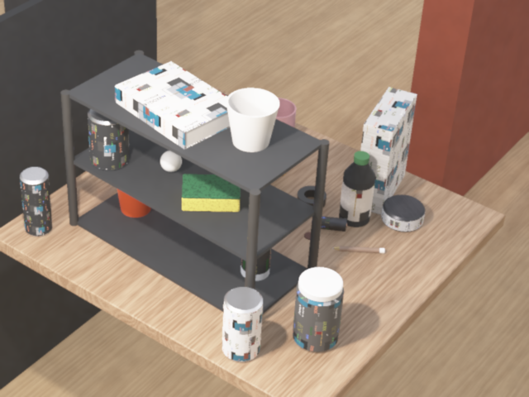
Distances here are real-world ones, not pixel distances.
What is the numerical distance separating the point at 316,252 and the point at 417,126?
3.882 ft

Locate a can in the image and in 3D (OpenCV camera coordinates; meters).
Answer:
(242,323), at (-0.037, 0.210, 1.979)

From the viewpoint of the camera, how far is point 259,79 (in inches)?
157.75

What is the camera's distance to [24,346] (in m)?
2.848

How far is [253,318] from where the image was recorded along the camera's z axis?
1979 mm

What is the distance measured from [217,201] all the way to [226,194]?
0.79 inches

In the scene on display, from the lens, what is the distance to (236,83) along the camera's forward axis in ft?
13.055

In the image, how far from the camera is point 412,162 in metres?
3.359

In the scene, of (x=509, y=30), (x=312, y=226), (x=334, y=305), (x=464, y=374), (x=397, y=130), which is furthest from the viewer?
(x=509, y=30)

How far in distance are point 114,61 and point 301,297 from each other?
3.047ft

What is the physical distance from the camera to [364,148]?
2309 mm

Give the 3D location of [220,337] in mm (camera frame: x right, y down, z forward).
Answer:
(-78, 247, 2085)

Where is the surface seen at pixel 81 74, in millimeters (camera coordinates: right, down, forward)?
(-406, -274, 2609)

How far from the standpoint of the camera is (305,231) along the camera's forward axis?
233.3cm

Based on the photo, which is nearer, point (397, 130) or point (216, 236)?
point (216, 236)

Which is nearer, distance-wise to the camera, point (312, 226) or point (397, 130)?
point (312, 226)

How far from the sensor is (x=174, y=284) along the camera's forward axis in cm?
219.1

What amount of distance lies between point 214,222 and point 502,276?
1.396 m
